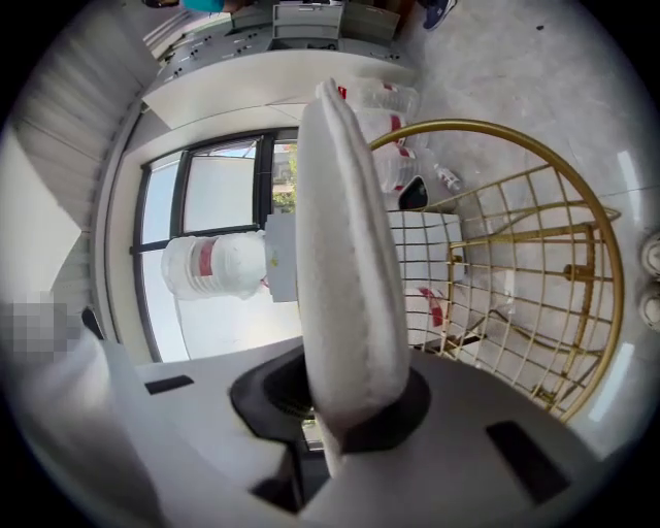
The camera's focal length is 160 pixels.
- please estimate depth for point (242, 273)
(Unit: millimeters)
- 496mm
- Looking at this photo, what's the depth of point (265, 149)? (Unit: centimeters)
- 103.0cm
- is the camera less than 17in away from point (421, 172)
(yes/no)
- no
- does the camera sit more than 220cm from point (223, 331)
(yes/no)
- no
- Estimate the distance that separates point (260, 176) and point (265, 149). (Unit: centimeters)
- 26.5cm
